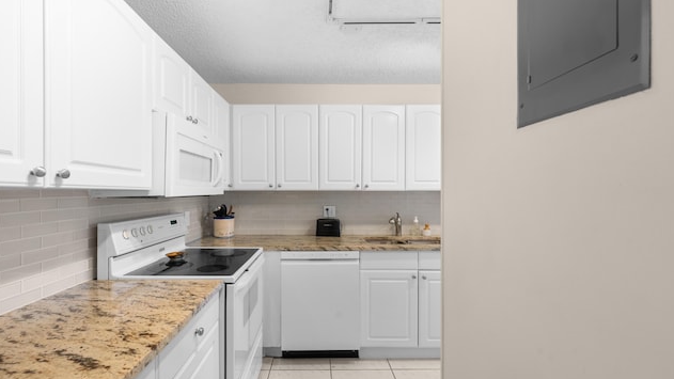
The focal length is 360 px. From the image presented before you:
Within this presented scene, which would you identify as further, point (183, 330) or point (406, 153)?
point (406, 153)

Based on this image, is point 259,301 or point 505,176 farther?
point 259,301

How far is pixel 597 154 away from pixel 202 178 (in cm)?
215

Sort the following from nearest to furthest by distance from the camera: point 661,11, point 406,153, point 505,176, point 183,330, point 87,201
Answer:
1. point 661,11
2. point 505,176
3. point 183,330
4. point 87,201
5. point 406,153

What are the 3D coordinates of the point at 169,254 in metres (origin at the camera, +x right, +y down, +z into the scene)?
(-1.00, 0.39, 2.16)

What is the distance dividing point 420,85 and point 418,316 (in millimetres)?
2053

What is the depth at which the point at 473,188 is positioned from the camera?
77 cm

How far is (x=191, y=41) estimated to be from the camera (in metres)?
2.43

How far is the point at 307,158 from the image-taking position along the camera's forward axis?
10.1 ft

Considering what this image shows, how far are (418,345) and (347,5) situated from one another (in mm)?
2410

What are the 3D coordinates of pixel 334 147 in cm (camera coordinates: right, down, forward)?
(-2, -35, 308)

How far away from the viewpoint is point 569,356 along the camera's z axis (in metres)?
0.47

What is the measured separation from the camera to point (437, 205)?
342 centimetres

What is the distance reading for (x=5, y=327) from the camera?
3.72 feet

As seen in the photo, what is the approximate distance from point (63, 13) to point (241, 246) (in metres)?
2.00

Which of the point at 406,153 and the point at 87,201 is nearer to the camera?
the point at 87,201

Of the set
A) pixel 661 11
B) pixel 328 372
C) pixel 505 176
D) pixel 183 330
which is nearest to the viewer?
pixel 661 11

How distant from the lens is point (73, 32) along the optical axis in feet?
3.60

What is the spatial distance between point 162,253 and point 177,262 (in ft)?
0.70

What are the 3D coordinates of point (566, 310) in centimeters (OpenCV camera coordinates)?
(30, 16, 48)

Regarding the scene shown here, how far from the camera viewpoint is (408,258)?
110 inches

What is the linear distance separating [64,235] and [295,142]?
1841 mm

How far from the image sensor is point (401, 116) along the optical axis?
122 inches
